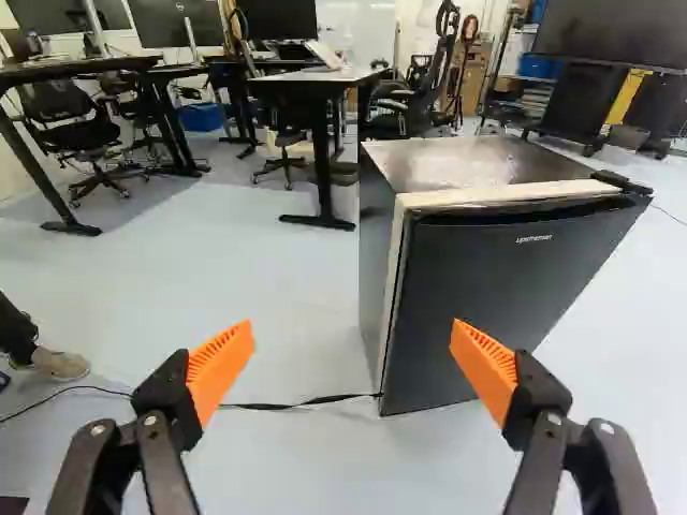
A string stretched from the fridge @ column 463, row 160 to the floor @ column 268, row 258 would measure 4.0 feet.
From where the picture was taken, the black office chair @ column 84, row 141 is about 5.1 feet away.
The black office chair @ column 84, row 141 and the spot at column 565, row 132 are 16.3 feet apart.
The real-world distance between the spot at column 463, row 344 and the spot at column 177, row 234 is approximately 6.5 feet.
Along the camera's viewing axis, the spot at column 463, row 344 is 0.5 feet out.
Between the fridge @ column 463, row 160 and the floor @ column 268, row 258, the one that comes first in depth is the fridge.
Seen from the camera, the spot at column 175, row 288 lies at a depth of 4.3 feet.
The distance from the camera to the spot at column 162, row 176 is 8.0 feet.
